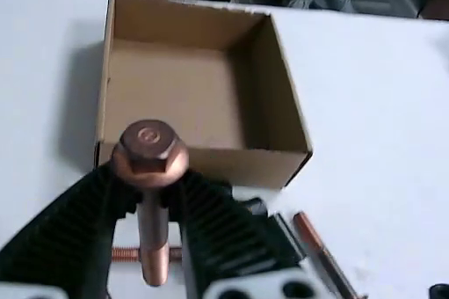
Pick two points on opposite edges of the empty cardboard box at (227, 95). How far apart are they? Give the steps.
Actual span ≈ 15.1 cm
Edge pixels: (101, 78), (298, 105)
Span in pixels = sqrt((298 - 101)^2 + (105 - 78)^2) = 199 px
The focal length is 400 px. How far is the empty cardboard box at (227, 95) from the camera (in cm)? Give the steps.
Distance = focal length * actual span / span in pixels = 400 * 15.1 / 199 = 30.4 cm
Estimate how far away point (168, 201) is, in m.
0.12
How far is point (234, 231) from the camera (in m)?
0.10
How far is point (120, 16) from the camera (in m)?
0.36
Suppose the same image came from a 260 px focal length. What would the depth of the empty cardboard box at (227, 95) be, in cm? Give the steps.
Distance = focal length * actual span / span in pixels = 260 * 15.1 / 199 = 19.7 cm
